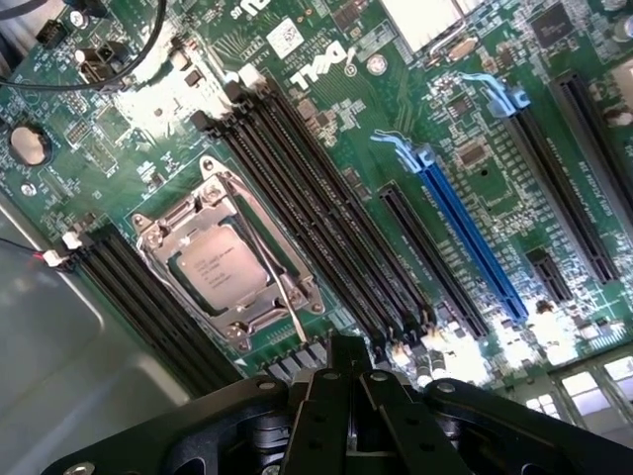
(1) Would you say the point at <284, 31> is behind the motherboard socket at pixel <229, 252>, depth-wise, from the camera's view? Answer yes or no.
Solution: no
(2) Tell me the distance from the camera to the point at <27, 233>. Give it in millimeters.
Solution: 231
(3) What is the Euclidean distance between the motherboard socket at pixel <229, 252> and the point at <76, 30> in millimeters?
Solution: 131
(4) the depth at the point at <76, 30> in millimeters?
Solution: 186
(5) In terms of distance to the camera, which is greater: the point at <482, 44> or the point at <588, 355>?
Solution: point at <588, 355>
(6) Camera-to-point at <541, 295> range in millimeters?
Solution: 191
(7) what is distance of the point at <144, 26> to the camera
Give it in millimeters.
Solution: 180
